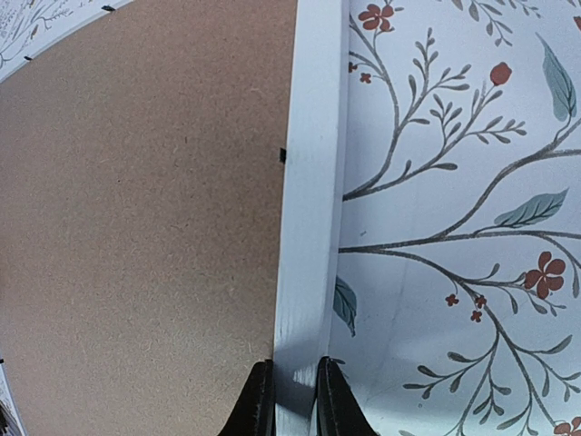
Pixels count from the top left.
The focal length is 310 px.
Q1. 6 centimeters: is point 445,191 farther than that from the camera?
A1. yes

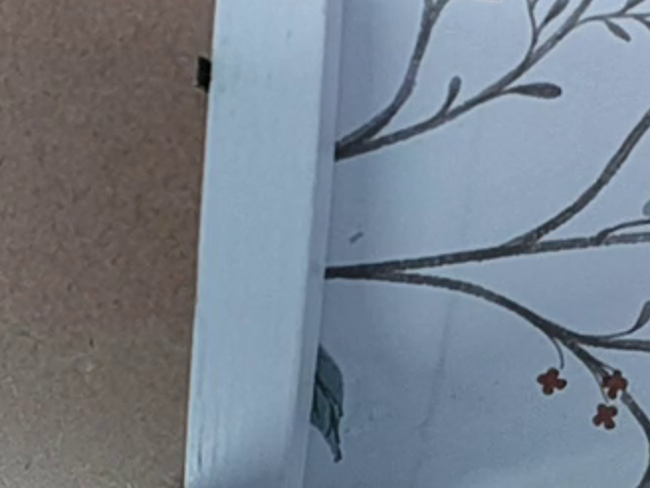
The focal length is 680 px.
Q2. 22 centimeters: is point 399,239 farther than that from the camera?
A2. no

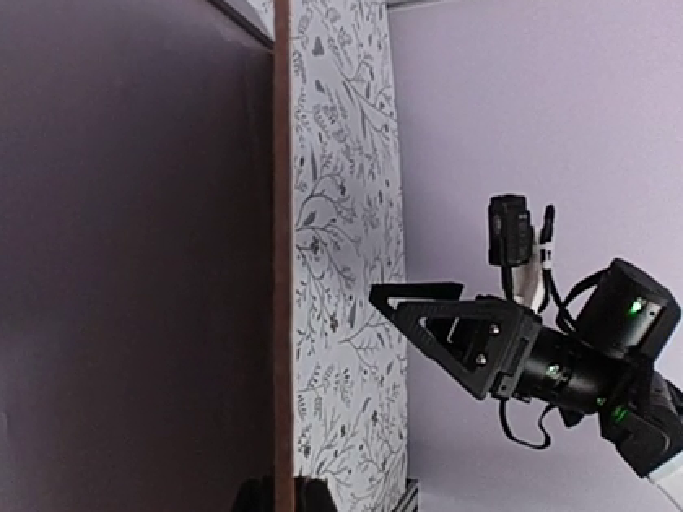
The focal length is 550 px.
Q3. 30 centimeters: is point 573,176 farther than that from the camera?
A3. yes

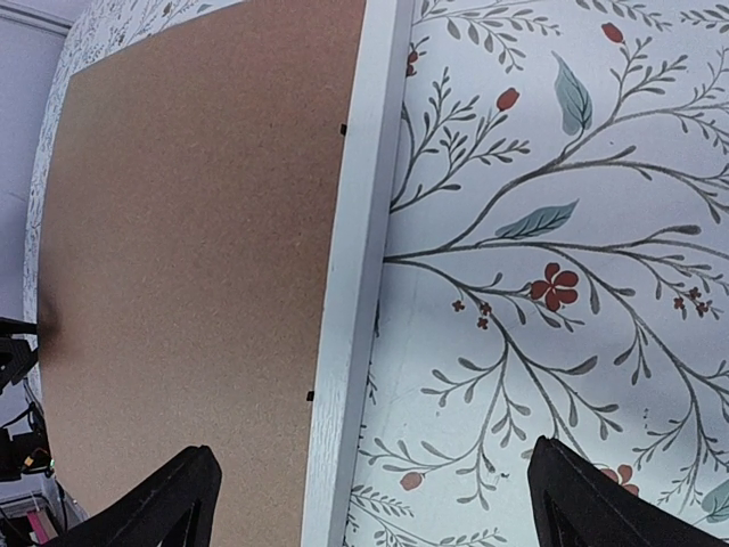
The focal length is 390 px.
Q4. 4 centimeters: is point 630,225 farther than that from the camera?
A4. yes

